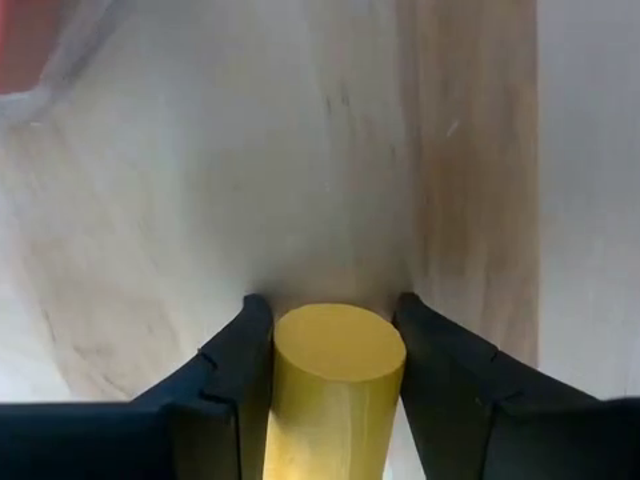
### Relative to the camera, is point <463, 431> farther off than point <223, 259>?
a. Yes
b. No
b

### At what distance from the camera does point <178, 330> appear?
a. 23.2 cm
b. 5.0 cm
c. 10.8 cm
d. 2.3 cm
c

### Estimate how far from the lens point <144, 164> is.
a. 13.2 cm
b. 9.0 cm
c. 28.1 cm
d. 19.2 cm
b

